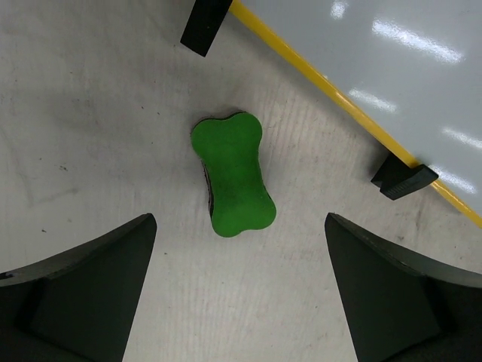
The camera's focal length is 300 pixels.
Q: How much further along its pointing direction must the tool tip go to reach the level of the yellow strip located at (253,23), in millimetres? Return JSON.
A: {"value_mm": 58}
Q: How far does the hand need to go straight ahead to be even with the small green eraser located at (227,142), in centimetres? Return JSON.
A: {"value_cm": 3.9}
